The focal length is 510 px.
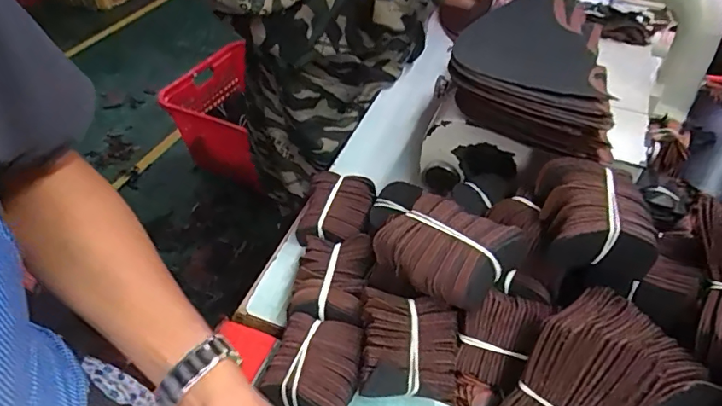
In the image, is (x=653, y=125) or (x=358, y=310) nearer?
(x=358, y=310)

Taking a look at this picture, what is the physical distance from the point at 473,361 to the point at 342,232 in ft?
0.647

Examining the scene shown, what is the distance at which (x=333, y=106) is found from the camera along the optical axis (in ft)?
2.658

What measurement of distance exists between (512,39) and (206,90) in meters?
1.392

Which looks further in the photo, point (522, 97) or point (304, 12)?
point (304, 12)

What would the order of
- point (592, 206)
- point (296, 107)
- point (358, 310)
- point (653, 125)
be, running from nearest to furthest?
1. point (592, 206)
2. point (358, 310)
3. point (653, 125)
4. point (296, 107)

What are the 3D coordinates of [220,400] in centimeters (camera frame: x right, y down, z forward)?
(-9.1, 12.8, 32.9)

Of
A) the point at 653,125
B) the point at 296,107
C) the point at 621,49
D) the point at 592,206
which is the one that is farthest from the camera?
the point at 296,107

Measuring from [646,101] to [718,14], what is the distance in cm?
10.6

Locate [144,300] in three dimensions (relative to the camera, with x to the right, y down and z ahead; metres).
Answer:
(-0.148, 0.067, 0.347)

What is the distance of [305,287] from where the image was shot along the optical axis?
1.664ft

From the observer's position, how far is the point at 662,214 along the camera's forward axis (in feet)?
1.616

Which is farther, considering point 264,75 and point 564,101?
point 264,75

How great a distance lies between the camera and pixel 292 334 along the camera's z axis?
0.464m

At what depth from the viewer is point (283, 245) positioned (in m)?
0.608

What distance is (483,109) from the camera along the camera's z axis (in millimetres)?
496

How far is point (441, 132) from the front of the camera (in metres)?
0.561

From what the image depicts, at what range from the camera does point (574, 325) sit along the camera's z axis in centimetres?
36.8

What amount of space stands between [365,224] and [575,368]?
10.24 inches

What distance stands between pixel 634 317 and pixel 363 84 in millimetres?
540

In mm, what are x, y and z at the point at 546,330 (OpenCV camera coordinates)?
(140, 96, 382)

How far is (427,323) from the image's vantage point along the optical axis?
43.4cm

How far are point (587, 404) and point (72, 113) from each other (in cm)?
40.4
